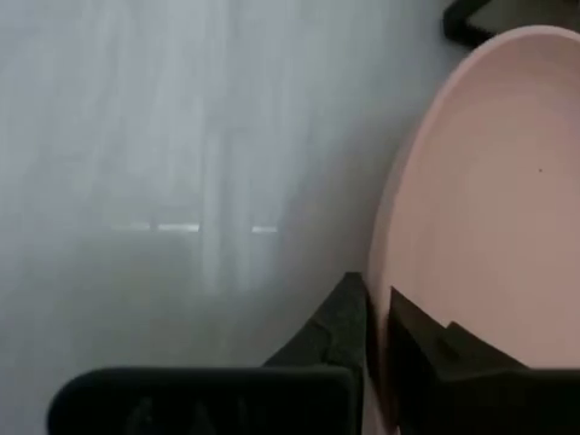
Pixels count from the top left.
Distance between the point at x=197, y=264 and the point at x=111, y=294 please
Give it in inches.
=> Looks like 0.8in.
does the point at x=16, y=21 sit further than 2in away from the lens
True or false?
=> true
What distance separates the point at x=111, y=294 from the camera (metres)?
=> Looks like 0.099m.
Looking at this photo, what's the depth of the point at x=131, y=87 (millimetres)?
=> I'd estimate 108mm.
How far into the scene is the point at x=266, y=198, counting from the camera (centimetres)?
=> I'd estimate 11.7cm.
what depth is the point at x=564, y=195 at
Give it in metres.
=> It's 0.158m away.
